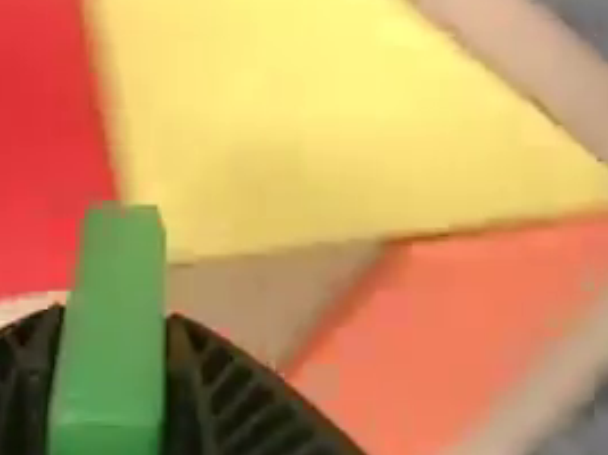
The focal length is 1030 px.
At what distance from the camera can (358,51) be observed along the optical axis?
0.440 ft

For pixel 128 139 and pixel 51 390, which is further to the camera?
pixel 128 139

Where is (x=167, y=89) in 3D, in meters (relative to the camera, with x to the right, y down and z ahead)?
(-0.017, -0.018, 0.132)

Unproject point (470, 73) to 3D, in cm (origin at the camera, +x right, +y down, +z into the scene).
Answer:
(2.1, -2.0, 13.8)

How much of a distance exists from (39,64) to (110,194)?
20mm

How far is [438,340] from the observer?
0.498 feet

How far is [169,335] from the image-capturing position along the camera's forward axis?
11.6 cm

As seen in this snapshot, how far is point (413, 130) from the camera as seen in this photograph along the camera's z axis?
0.457 ft

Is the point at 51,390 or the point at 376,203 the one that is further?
the point at 376,203

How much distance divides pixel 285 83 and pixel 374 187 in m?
0.02

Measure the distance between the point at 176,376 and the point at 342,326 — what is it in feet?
0.14

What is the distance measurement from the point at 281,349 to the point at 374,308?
1.5 centimetres

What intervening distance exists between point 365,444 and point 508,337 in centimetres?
2.6

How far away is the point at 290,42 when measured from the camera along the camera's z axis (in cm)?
13.2

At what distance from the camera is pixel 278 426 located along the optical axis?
0.342ft

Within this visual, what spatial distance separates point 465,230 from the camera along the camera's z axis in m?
0.15

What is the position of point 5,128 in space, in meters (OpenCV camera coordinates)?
(-0.039, -0.013, 0.131)

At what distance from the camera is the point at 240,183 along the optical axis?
138mm

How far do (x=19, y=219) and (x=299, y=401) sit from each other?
0.166ft

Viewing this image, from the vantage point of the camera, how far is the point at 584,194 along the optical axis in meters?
0.15
